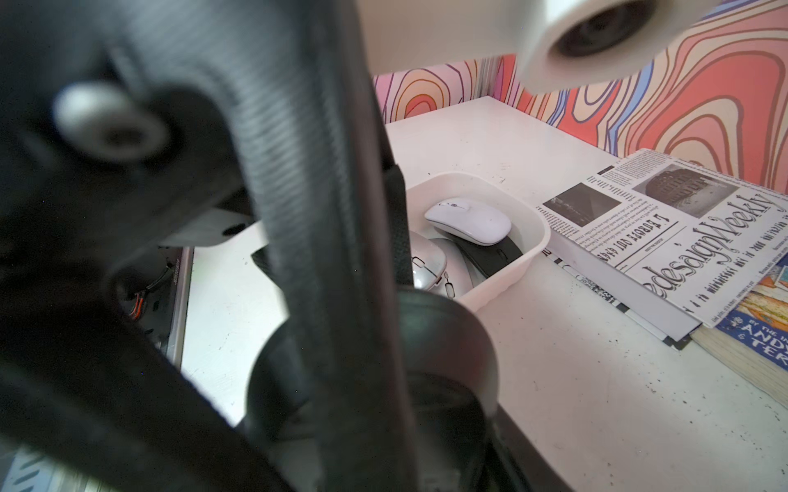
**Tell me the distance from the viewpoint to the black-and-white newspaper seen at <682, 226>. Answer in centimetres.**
31 cm from the camera.

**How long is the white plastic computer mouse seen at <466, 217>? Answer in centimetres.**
Estimated 10 cm.

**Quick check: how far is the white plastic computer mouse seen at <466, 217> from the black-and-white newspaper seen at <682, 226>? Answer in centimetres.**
roughly 24 cm

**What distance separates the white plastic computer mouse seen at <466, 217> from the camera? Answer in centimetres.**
Approximately 35 cm.

